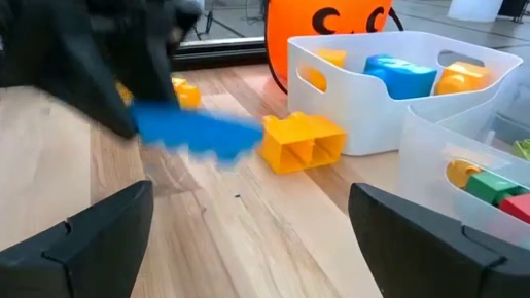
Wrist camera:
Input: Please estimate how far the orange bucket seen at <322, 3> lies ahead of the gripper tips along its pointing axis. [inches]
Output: 13.2 inches
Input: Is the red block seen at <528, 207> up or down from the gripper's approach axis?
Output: Down
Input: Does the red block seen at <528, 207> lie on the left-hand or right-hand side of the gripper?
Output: Right
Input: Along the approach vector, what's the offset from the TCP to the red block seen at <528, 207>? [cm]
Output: 5.2 centimeters
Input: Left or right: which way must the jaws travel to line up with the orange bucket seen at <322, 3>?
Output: Right
